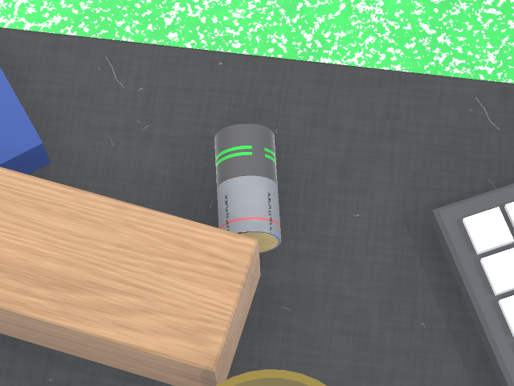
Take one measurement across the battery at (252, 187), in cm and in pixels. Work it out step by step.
Actual span ≈ 2.5 cm
Endpoints: (217, 190), (277, 186)
Apparent span = √((277 − 217)² + (190 − 186)²) = 60 px
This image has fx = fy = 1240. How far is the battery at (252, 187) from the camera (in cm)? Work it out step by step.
Distance from the camera = focal length × actual span / apparent span = 1240 × 2.5 / 60 = 51.7 cm
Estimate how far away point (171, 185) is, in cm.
54.6
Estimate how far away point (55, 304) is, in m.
0.480
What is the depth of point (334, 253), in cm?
53.2
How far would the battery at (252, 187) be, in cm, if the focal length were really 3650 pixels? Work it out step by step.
Distance from the camera = focal length × actual span / apparent span = 3650 × 2.5 / 60 = 152.1 cm
